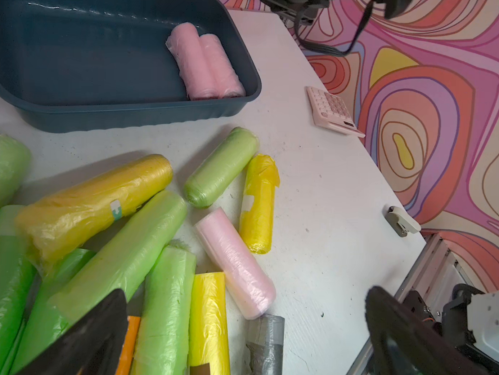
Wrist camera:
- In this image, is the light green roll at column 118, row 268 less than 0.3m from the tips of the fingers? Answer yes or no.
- yes
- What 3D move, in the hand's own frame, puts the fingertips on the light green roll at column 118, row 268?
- 0.118m to the left; 0.095m down; 0.101m forward
